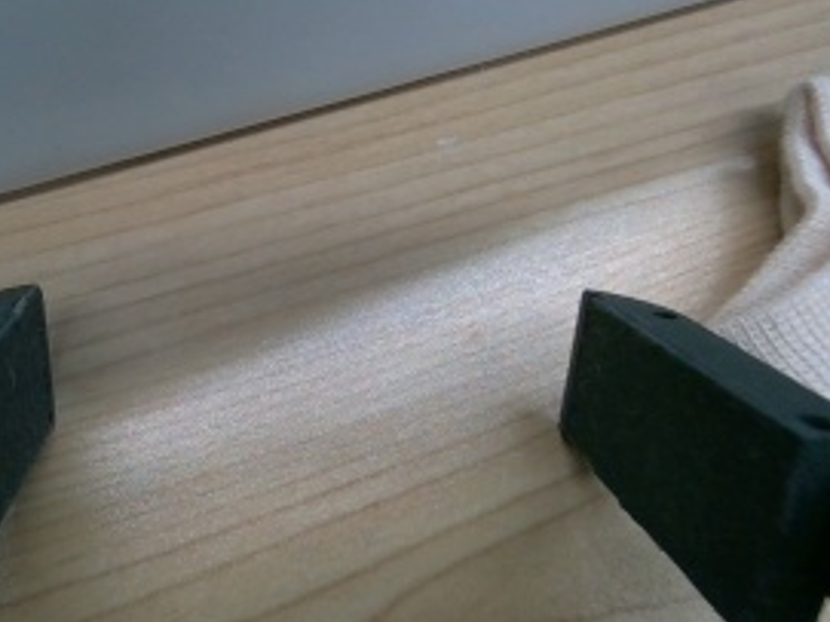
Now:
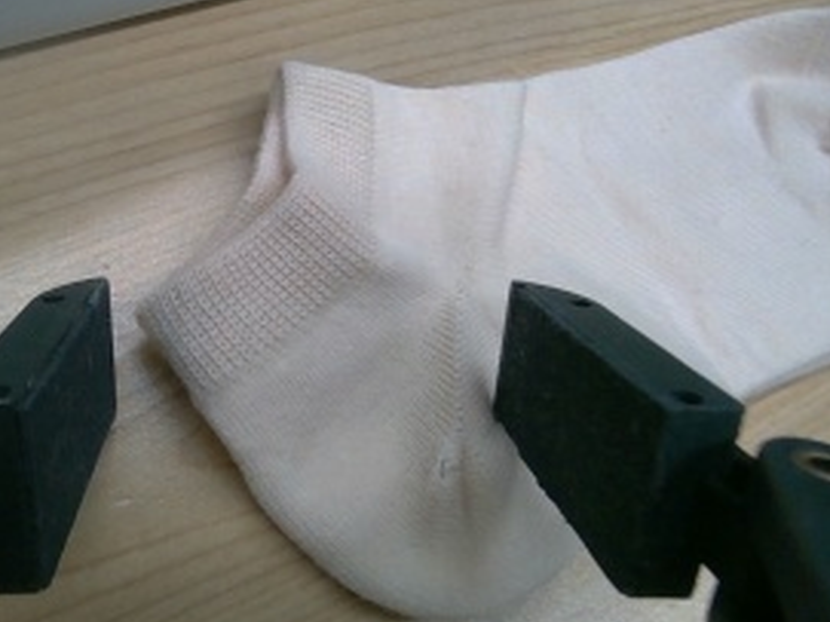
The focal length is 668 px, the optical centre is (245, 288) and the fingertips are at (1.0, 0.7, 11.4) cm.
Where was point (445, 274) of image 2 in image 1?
out of view
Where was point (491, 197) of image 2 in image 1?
out of view
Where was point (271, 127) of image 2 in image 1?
[801, 148]
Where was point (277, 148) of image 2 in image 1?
[823, 173]
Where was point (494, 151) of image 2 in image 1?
out of view
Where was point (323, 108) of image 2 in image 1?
out of view
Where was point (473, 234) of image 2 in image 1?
out of view
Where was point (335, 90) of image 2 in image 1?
out of view
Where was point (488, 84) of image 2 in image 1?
out of view
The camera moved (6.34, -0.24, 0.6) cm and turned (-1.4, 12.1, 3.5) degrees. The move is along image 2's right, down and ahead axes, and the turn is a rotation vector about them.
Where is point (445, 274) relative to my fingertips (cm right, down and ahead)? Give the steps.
In image 1: out of view, so can't triangulate
Depth ≈ 10.3 cm
Right of the camera = (x - centre x) × depth / focal length = (445 - 245) × 10.3 / 668 = 3.1 cm
Down from the camera = (y - centre y) × depth / focal length = (274 - 288) × 10.3 / 668 = -0.2 cm
Offset = (right, down, depth) - fingertips = (3.1, -0.2, 10.3) - (1.0, 0.7, 11.4) = (2.1, -0.9, -1.1) cm
Would the fingertips close on that exact spot? maybe
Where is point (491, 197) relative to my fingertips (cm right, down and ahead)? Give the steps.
In image 1: out of view, so can't triangulate
Depth ≈ 12.8 cm
Right of the camera = (x - centre x) × depth / focal length = (491 - 245) × 12.8 / 668 = 4.7 cm
Down from the camera = (y - centre y) × depth / focal length = (197 - 288) × 12.8 / 668 = -1.7 cm
Offset = (right, down, depth) - fingertips = (4.7, -1.7, 12.8) - (1.0, 0.7, 11.4) = (3.7, -2.4, 1.4) cm
Would the fingertips close on that exact spot? no
